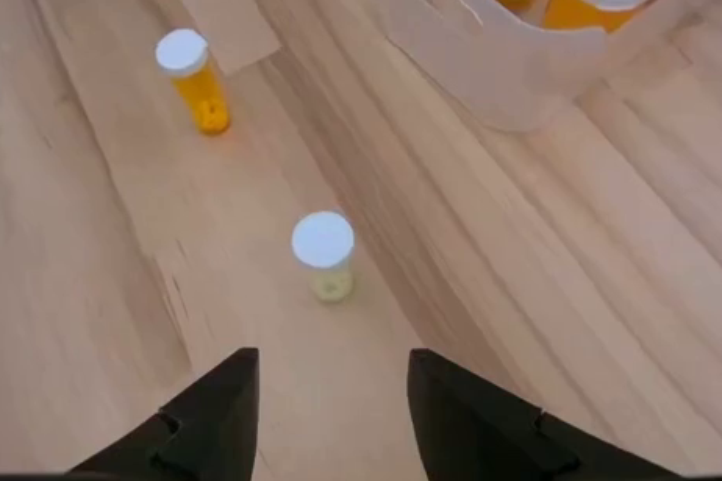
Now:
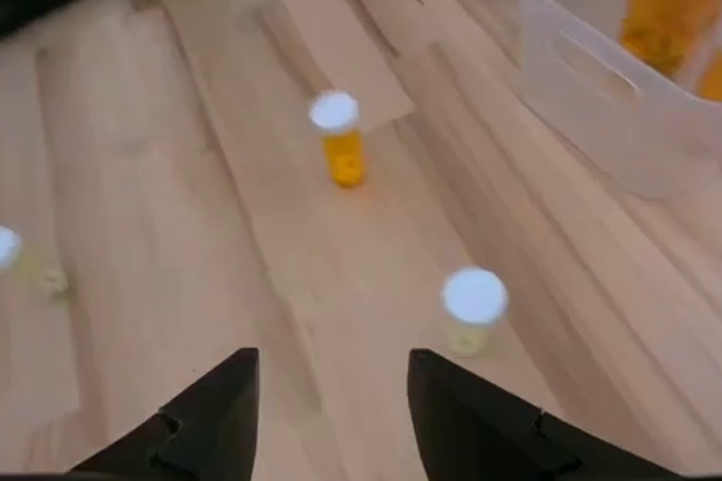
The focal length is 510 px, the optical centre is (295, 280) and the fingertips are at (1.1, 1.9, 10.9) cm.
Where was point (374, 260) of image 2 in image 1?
[241, 208]
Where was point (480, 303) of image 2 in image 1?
[329, 247]
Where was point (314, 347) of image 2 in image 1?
[182, 303]
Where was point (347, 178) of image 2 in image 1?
[213, 125]
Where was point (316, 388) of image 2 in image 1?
[184, 346]
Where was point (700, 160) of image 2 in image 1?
[549, 91]
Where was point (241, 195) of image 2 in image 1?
[101, 148]
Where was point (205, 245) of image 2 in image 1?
[64, 204]
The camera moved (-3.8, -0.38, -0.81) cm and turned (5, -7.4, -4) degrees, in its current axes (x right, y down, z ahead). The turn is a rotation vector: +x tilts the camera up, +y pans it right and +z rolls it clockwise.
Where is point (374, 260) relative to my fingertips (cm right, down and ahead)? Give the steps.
In image 1: (241, 208)
Lens distortion: small
Corrected for the turn = (241, 208) rotated by (-5, 7.4, 4) degrees = (311, 252)
Shift in x = 311 - 374 = -63 px
Pixels from centre = 311 - 295 = 16 px
Depth = (focal length * move right - pixels from centre * move ahead) / shift = (510 * (-3.8) - 16 * (-0.81)) / (-63) = (-1938 - (-12.96)) / (-63) = -1925.04 / (-63) = 30.6 cm
Right of the camera = (x - centre x) * depth / focal length = (374 - 295) * 30.6 / 510 = 4.7 cm
Down from the camera = (y - centre y) * depth / focal length = (260 - 280) * 30.6 / 510 = -1.2 cm
Offset = (right, down, depth) - fingertips = (4.7, -1.2, 30.6) - (1.1, 1.9, 10.9) = (3.6, -3.1, 19.7) cm
Between the fingers? no
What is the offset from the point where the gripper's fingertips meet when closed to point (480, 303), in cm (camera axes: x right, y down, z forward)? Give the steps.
In image 1: (329, 247)
Lens distortion: small
Corrected for the turn = (329, 247) rotated by (-5, 7.4, 4) degrees = (397, 296)
Shift in x = 397 - 480 = -83 px
Pixels from centre = 397 - 295 = 102 px
Depth = (focal length * move right - pixels from centre * move ahead) / shift = (510 * (-3.8) - 102 * (-0.81)) / (-83) = (-1938 - (-82.62)) / (-83) = -1855.38 / (-83) = 22.4 cm
Right of the camera = (x - centre x) * depth / focal length = (480 - 295) * 22.4 / 510 = 8.1 cm
Down from the camera = (y - centre y) * depth / focal length = (303 - 280) * 22.4 / 510 = 1.0 cm
Offset = (right, down, depth) - fingertips = (8.1, 1.0, 22.4) - (1.1, 1.9, 10.9) = (7.0, -0.9, 11.5) cm
Between the fingers? no
